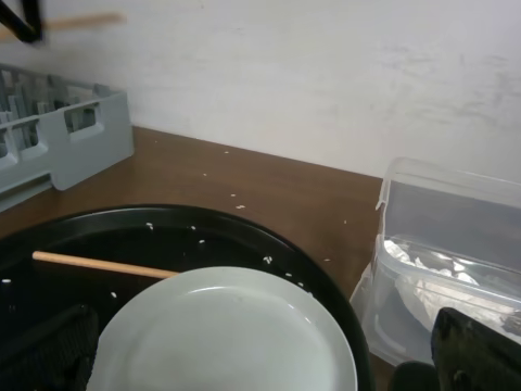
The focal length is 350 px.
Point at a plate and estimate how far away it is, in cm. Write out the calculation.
Location: (224, 330)
Endpoints: (105, 329), (340, 329)
Span in pixels = 340 - 105 = 235 px
Actual span: about 17.9 cm
Depth = focal length * actual span / span in pixels = 350 * 17.9 / 235 = 26.7 cm
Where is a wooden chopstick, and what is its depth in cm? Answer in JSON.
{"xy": [66, 260], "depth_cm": 34.5}
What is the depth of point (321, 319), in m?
0.286
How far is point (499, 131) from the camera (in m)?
0.527
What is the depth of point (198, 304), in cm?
30.7
